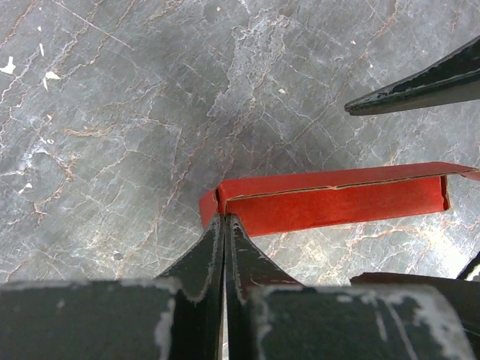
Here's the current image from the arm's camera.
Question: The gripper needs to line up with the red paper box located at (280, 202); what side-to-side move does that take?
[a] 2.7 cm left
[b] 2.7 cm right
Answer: b

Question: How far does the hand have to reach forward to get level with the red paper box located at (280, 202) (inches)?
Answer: 0.4 in

